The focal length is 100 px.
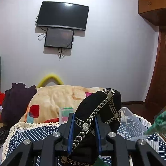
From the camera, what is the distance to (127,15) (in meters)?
1.436

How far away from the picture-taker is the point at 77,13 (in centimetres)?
121.2

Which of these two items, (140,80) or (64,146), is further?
(140,80)

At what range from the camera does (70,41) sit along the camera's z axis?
1322 millimetres

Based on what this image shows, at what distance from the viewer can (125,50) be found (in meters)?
1.649

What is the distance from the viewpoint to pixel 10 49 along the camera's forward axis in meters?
1.168

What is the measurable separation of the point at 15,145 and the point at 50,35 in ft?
4.455

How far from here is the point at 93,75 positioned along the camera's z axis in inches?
65.38

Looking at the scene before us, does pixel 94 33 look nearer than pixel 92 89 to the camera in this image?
No

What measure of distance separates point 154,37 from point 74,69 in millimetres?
2032

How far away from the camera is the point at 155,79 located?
182.7 cm

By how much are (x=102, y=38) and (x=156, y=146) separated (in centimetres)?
158.3

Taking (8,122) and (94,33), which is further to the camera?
(94,33)

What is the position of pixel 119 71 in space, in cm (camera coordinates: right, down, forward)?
(68.4, -22.8, 175.8)

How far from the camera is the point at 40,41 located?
127.6 centimetres

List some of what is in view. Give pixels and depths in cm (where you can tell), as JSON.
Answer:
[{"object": "clear plastic bin", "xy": [131, 115]}, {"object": "wooden door", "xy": [164, 67], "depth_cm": 157.8}, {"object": "blue patterned bedspread", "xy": [22, 138]}]

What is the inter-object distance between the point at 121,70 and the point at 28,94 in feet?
5.250

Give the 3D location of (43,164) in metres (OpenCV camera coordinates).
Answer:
(-0.025, 0.049, 0.042)
